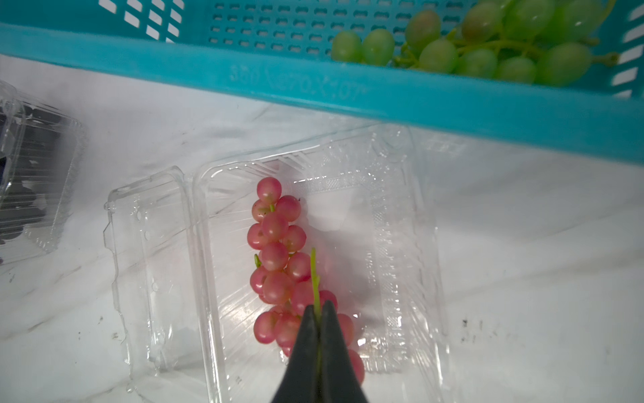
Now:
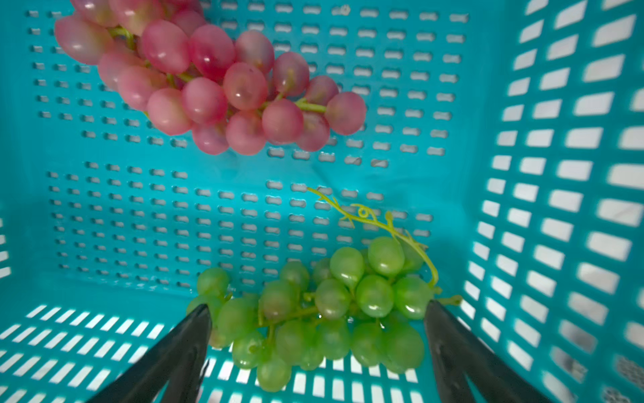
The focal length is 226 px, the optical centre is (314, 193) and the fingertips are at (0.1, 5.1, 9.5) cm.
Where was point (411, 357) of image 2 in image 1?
[574, 65]
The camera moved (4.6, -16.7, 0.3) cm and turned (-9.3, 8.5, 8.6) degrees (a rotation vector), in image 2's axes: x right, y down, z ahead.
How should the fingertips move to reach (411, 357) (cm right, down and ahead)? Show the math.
Same point in image 1: (574, 65)
Lens distortion: small
With the camera's turn undone = (574, 65) rotated by (9.3, -8.5, -8.6) degrees = (508, -1)
Parallax in y = -1 - 357 = -358 px
Pixels from centre = -1 - 193 = -194 px
Depth = (focal length · move down - pixels from centre · move ahead) / parallax = (226 · (-16.7) - (-194) · 0.3) / (-358) = (-3774.2 - (-58.2)) / (-358) = -3716 / (-358) = 10.4 cm
Right of the camera ≈ 4.5 cm
Down from the camera ≈ 7.1 cm
Offset = (right, down, depth) - fingertips = (4.5, 7.1, 10.4) - (0.1, 5.1, 9.5) = (4.4, 2.0, 0.9) cm
Between the fingers? no
